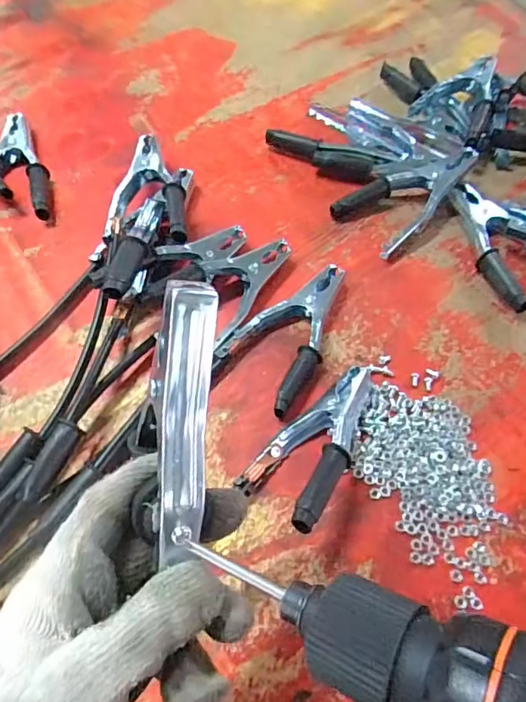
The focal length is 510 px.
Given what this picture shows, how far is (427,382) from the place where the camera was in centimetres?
42.6

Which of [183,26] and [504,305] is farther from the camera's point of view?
[183,26]

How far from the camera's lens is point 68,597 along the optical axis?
7.51 inches

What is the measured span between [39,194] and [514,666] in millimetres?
541

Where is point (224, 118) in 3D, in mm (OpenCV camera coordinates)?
(-44, -269, 586)

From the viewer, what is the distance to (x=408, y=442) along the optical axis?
0.399 m

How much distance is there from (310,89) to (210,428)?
17.20 inches

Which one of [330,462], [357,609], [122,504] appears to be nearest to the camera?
[357,609]

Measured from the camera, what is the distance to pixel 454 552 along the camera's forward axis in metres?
0.365

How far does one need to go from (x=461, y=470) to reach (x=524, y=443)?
0.060 m

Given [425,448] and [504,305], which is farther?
[504,305]

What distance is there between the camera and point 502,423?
410 millimetres

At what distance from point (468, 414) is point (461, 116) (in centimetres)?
34.8

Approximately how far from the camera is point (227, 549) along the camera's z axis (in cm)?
37.1

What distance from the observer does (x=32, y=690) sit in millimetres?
168

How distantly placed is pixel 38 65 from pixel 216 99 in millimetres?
239

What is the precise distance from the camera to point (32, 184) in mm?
518

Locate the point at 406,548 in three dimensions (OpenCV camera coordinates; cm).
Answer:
(10.5, 14.4, 36.8)

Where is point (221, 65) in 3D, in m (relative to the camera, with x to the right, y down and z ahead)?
(-0.051, -0.356, 0.632)

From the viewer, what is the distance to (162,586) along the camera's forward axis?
7.66 inches

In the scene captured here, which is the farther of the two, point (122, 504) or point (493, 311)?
point (493, 311)

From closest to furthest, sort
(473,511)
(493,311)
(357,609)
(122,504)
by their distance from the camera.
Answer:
(357,609), (122,504), (473,511), (493,311)

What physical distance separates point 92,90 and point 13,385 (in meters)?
0.390
